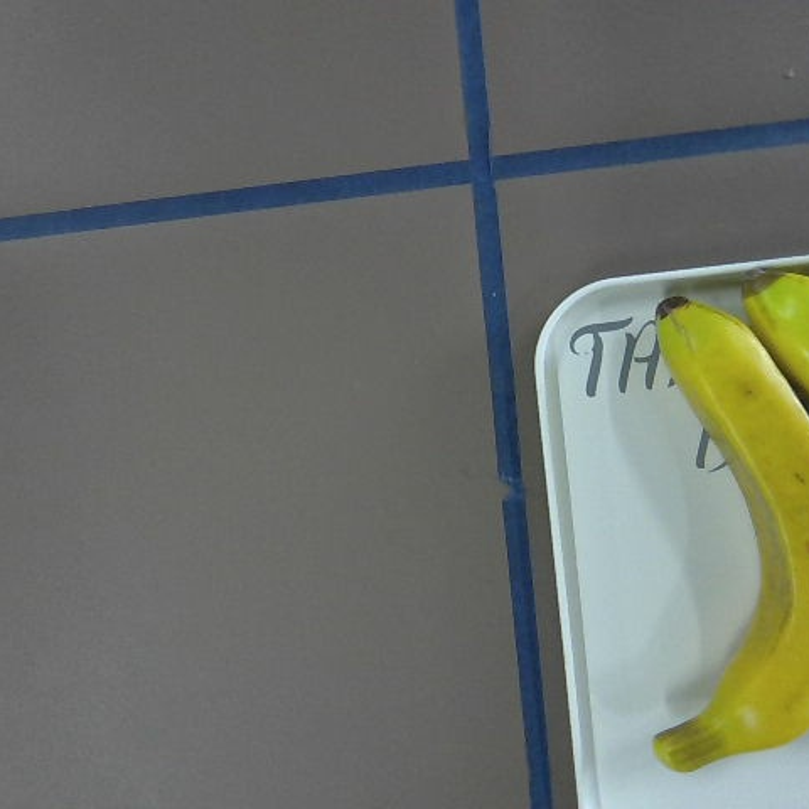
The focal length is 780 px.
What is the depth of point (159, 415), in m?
0.347
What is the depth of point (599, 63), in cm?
32.2
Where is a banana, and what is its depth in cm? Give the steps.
Pixel: (777, 521)
Opposite edges: (761, 751), (763, 346)
Size in pixels = sqrt((763 - 761)**2 + (751 - 346)**2) = 405 px
Actual size ~ 16.4 cm
Depth = focal length * actual size / size in pixels = 780 * 16.4 / 405 = 31.6 cm
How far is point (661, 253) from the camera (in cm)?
32.8
